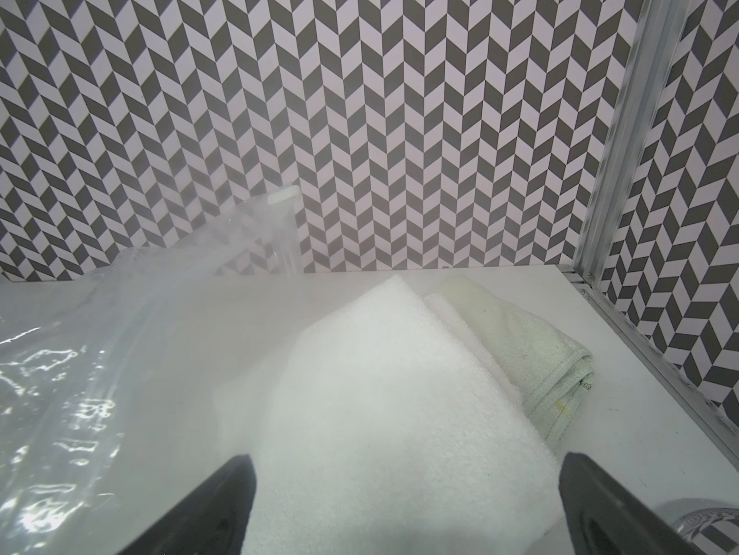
### I wonder if the pale green cloth at [524, 346] is further away from the camera than the folded white terry towel at [404, 408]. Return a boolean.
true

### Depth to the spot at pixel [413, 203], please. Round it.
about 44 centimetres

### Quick one: depth of the spot at pixel [622, 385]? Round it.
about 29 centimetres

### Is the camera closer to the spot at pixel [435, 66] than to the spot at pixel [371, 255]? Return a boolean.
true

### hey which is further back, the spot at pixel [362, 415] or the spot at pixel [718, 176]
the spot at pixel [718, 176]

